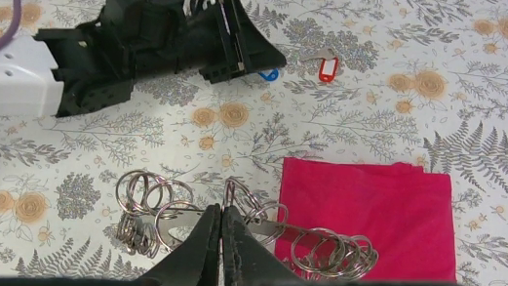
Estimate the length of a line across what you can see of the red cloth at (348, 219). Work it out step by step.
Real span: about 19.2 cm
Edge pixels: (289, 217), (452, 224)
Apparent span = sqrt((452 - 289)^2 + (224 - 217)^2) = 163 px
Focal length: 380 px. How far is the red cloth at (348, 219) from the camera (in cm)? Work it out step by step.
Depth = focal length * real span / apparent span = 380 * 19.2 / 163 = 44.8 cm
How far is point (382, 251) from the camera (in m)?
0.434
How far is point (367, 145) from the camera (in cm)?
50.4
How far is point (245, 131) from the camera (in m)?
0.514
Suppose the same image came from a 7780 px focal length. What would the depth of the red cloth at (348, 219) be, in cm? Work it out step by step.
Depth = focal length * real span / apparent span = 7780 * 19.2 / 163 = 916.4 cm
